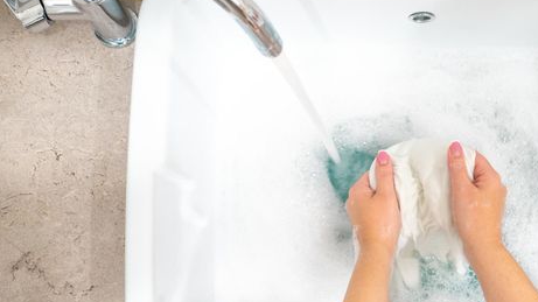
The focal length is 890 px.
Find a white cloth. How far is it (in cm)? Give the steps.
Location: (425, 205)
Endpoints: (419, 286), (421, 139)
Apparent size = √((421 - 419)² + (286 - 139)²) = 147 px
True size ≈ 20.0 cm
Distance = focal length × true size / apparent size = 890 × 20.0 / 147 = 121.1 cm
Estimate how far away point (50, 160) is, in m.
1.211
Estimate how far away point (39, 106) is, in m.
1.227
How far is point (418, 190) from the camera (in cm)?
121.6
